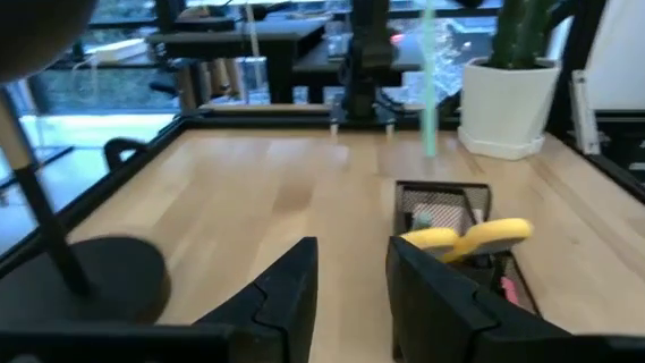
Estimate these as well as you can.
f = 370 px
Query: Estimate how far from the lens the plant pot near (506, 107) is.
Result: 0.562m
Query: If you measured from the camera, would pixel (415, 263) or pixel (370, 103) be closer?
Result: Pixel (415, 263)
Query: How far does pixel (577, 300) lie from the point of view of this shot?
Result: 0.337m
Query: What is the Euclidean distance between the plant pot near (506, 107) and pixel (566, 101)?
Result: 0.193m
